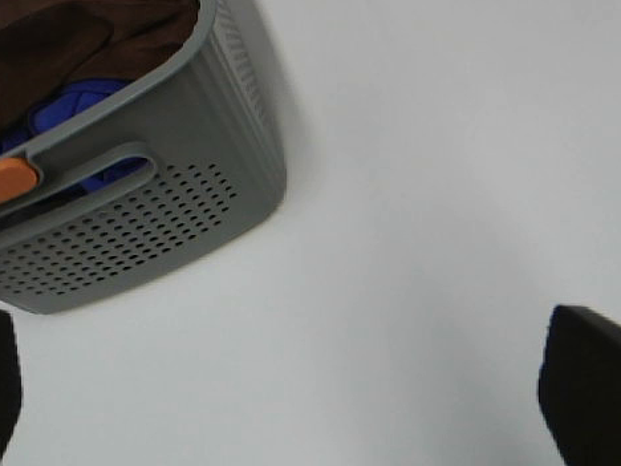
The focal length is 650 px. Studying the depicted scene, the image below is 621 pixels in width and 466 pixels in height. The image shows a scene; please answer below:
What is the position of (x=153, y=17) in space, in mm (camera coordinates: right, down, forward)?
(-114, -156, 463)

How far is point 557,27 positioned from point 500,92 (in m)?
0.072

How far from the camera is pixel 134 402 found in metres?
0.459

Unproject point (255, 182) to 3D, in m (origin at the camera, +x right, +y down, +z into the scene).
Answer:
(-0.038, -0.034, 0.444)

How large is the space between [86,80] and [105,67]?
0.062 feet

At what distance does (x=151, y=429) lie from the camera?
1.471ft

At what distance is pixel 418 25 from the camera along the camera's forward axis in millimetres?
533

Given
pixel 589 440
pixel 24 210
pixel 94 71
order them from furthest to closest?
pixel 94 71
pixel 24 210
pixel 589 440

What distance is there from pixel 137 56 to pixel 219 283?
0.179 meters

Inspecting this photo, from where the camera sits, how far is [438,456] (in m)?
0.399

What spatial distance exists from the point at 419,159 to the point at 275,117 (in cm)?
12.5

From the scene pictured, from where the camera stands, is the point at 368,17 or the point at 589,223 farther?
the point at 368,17

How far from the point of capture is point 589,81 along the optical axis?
47.4 centimetres

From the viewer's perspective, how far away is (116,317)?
488 millimetres

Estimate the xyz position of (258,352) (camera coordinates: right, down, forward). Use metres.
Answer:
(-0.036, 0.080, 0.450)

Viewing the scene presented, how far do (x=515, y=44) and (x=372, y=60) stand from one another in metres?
0.110

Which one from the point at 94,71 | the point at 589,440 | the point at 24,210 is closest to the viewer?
the point at 589,440

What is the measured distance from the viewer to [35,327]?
503 millimetres

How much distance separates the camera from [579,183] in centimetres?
44.2

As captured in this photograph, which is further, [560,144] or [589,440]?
[560,144]

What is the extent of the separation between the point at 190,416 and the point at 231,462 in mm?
42

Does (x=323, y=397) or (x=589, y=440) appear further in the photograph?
(x=323, y=397)

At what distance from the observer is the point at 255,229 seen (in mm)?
489
